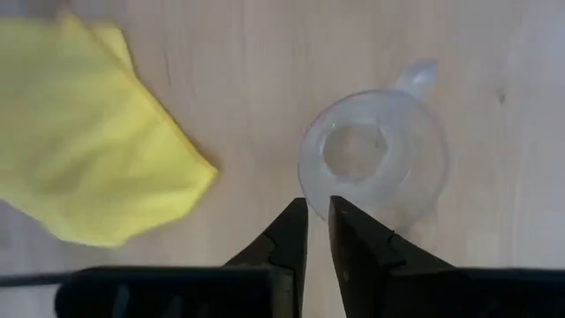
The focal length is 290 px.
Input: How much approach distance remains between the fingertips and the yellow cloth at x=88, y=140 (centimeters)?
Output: 11.3 centimeters in the pointing direction.
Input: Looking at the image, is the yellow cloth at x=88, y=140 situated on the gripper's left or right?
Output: That's left.
